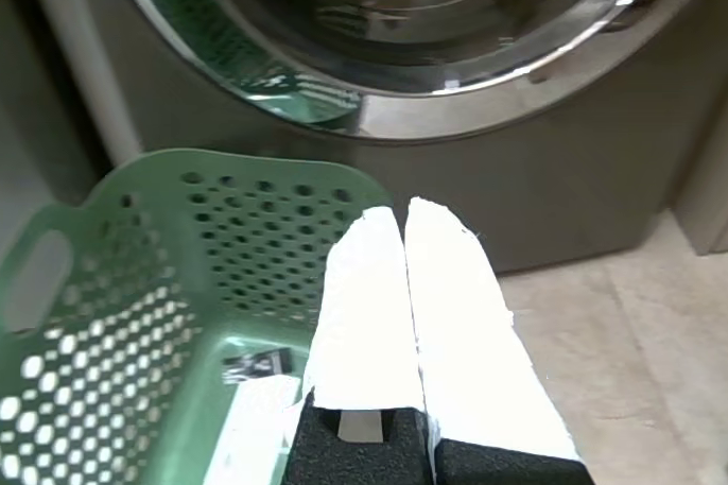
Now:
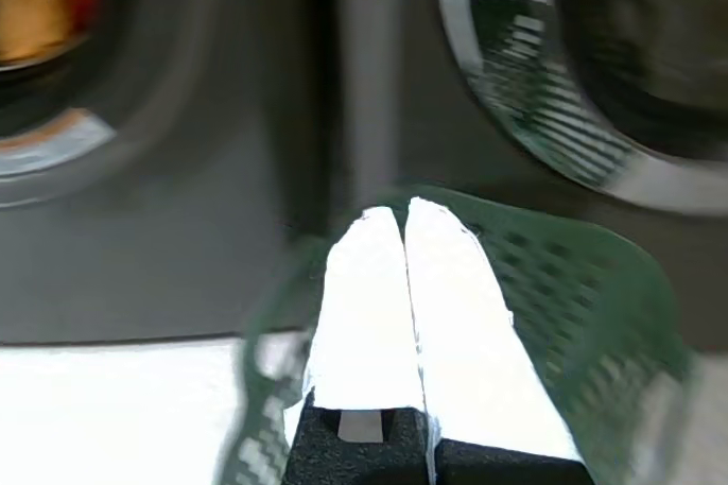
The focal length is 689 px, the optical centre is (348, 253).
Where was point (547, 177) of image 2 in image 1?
[278, 126]
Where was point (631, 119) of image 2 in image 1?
[328, 60]
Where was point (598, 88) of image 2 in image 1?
[286, 35]
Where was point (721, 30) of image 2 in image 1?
out of view
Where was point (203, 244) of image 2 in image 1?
out of view
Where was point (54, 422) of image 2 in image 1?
out of view
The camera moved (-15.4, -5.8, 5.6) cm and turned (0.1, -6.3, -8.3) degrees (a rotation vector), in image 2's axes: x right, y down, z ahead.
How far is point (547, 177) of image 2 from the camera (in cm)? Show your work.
Same point in image 1: (278, 126)
Lens distortion: small
With the camera's turn undone = (278, 126) rotated by (-0.1, 6.3, 8.3) degrees = (373, 124)
Disparity in x = 373 − 547 = -174 px
Pixels from centre = 373 − 348 = 25 px
Depth = (focal length × move right − pixels from centre × move ahead) ÷ disparity = (689 × (-15.4) − 25 × 5.6) ÷ (-174) = (-10610.6 − 140) ÷ (-174) = -10750.6 ÷ (-174) = 61.8 cm
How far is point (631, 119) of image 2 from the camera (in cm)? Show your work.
Same point in image 1: (328, 60)
Lens distortion: small
With the camera's turn undone = (328, 60) rotated by (-0.1, 6.3, 8.3) degrees = (432, 65)
Disparity in x = 432 − 631 = -199 px
Pixels from centre = 432 − 348 = 84 px
Depth = (focal length × move right − pixels from centre × move ahead) ÷ disparity = (689 × (-15.4) − 84 × 5.6) ÷ (-199) = (-10610.6 − 470.4) ÷ (-199) = -11081 ÷ (-199) = 55.7 cm
